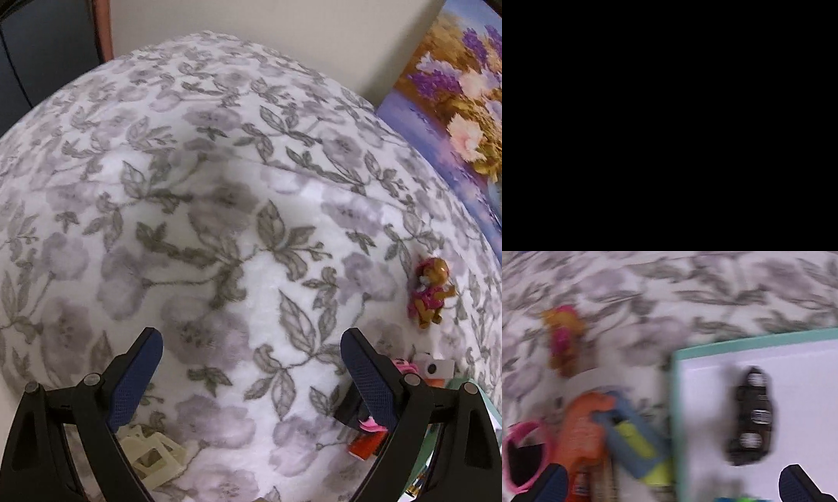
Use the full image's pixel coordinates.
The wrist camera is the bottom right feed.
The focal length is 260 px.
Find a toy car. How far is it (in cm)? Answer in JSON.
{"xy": [753, 417], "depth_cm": 16.8}
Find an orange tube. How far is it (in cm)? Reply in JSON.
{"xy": [578, 452], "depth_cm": 16.5}
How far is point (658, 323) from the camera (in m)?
0.255
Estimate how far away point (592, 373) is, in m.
0.194
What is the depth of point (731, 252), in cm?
28.2
